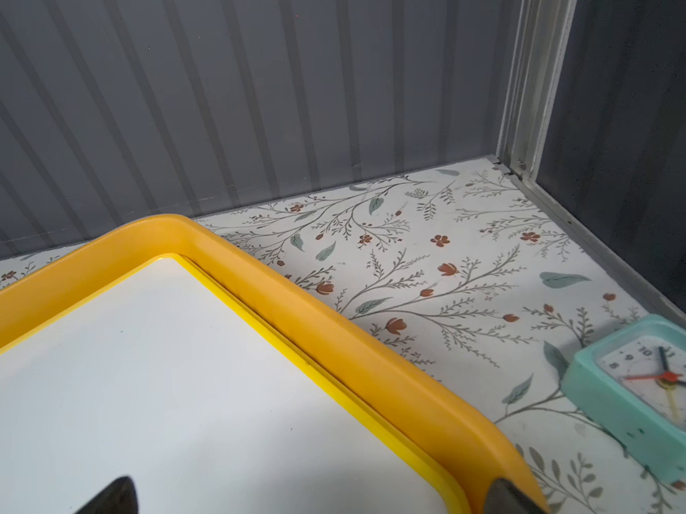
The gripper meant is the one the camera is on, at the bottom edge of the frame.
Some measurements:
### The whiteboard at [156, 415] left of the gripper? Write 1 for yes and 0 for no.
1

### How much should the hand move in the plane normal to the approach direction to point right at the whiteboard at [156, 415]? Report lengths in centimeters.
left by 8 cm / down by 4 cm

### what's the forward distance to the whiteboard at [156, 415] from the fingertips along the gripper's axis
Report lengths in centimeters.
7 cm

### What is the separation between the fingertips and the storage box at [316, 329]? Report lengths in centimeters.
10 cm

